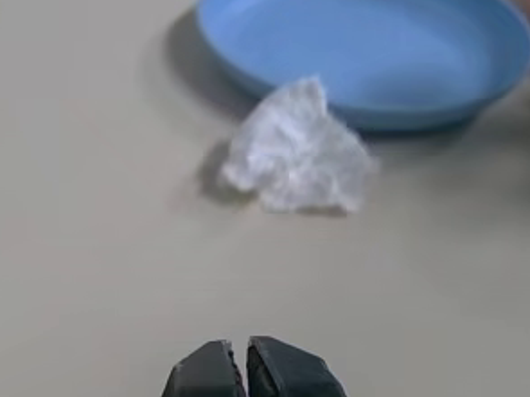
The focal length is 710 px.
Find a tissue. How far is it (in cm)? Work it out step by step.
Pixel: (295, 155)
Opposite edges: (253, 113), (351, 211)
Apparent size = sqrt((351 - 253)^2 + (211 - 113)^2) = 139 px
Physical size ≈ 6.4 cm
Distance from the camera = focal length * physical size / apparent size = 710 * 6.4 / 139 = 32.7 cm
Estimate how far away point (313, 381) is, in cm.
7.9
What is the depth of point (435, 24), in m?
0.439
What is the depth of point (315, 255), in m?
0.307
